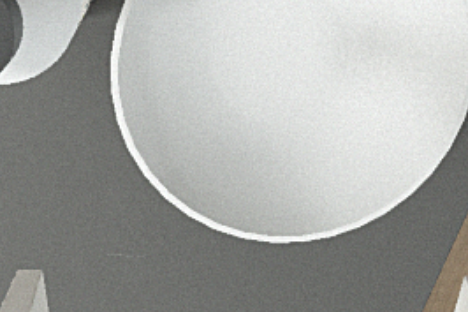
Lining up the fingers on point column 29, row 27 means moving them 60 mm to the left and 30 mm up.
Compared with the jaws, the bowl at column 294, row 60 is off to the right.
The depth of the bowl is 342 mm.
